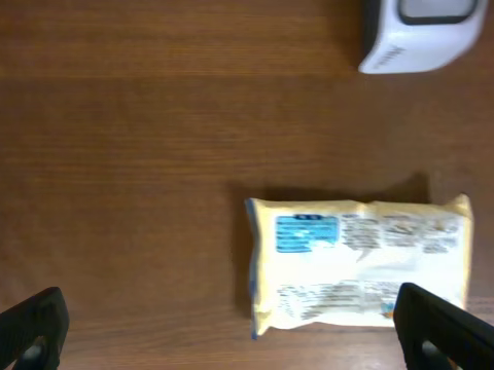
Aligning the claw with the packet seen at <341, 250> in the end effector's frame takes 10 cm to the right and 13 cm down.
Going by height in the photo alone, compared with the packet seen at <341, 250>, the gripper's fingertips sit lower.
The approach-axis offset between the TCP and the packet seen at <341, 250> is 19 cm.
